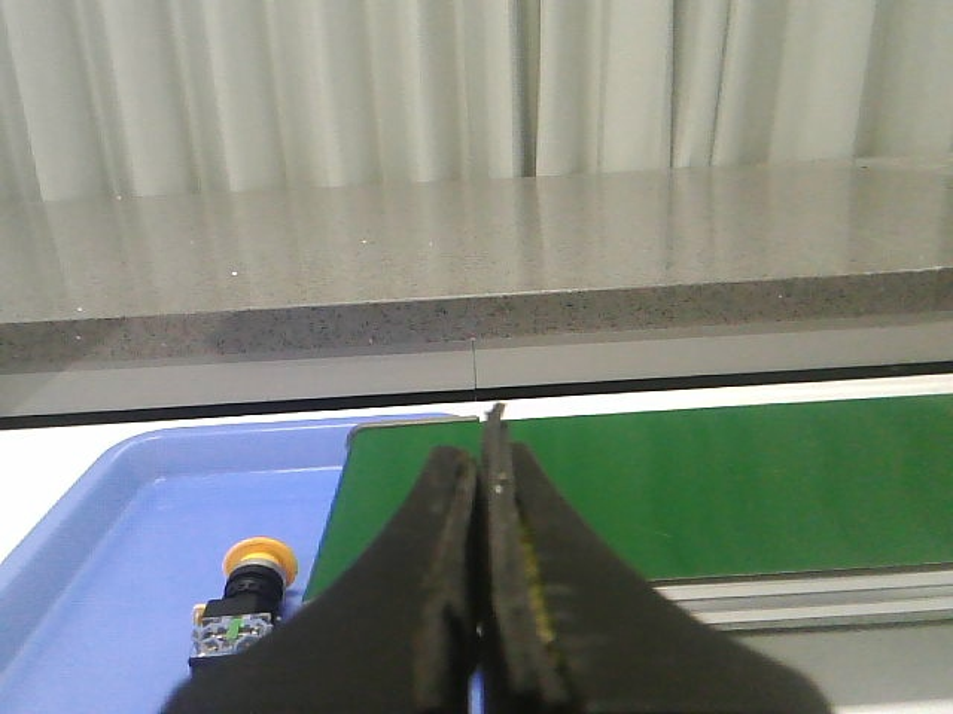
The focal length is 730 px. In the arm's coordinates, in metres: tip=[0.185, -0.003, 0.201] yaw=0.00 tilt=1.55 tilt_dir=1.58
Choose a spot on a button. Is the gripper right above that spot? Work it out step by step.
Button: at (247, 595)
Going straight down, the gripper lands: below the image
Offset right in the image ~ -0.114 m
Offset up in the image ~ 0.192 m
Image right, in the arm's axes = (cos(yaw), sin(yaw)) = (cos(0.00), sin(0.00)) = (1.000, 0.000)
Image up, in the arm's axes = (-sin(yaw), cos(yaw)) = (0.000, 1.000)
Move = offset right * image right + offset up * image up = -0.114 * (1.000, 0.000) + 0.192 * (0.000, 1.000) = (-0.114, 0.192) m
Target = tip + move = (0.185, -0.003) + (-0.114, 0.192) = (0.071, 0.189) m
Distance to move = sqrt((-0.114)**2 + 0.192**2) = 0.223 m
Lined up (within 0.02 m)? 0.223 >= 0.02, so no
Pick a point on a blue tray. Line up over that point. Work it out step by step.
Blue tray: at (106, 521)
Going straight down, the gripper lands: below the image
Offset right in the image ~ -0.237 m
Offset up in the image ~ 0.296 m
Image right, in the arm's axes = (cos(yaw), sin(yaw)) = (cos(0.00), sin(0.00)) = (1.000, 0.000)
Image up, in the arm's axes = (-sin(yaw), cos(yaw)) = (0.000, 1.000)
Move = offset right * image right + offset up * image up = -0.237 * (1.000, 0.000) + 0.296 * (0.000, 1.000) = (-0.237, 0.296) m
Target = tip + move = (0.185, -0.003) + (-0.237, 0.296) = (-0.052, 0.293) m
Distance to move = sqrt((-0.237)**2 + 0.296**2) = 0.379 m
Lined up already (within 0.02 m)? 0.379 >= 0.02, so no
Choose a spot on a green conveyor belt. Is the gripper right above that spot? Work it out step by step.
Green conveyor belt: at (670, 484)
Going straight down, the gripper lands: below the image
Offset right in the image ~ 0.096 m
Offset up in the image ~ 0.219 m
Image right, in the arm's axes = (cos(yaw), sin(yaw)) = (cos(0.00), sin(0.00)) = (1.000, 0.000)
Image up, in the arm's axes = (-sin(yaw), cos(yaw)) = (0.000, 1.000)
Move = offset right * image right + offset up * image up = 0.096 * (1.000, 0.000) + 0.219 * (0.000, 1.000) = (0.096, 0.219) m
Target = tip + move = (0.185, -0.003) + (0.096, 0.219) = (0.281, 0.216) m
Distance to move = sqrt(0.096**2 + 0.219**2) = 0.239 m
Lined up (within 0.02 m)? 0.239 >= 0.02, so no
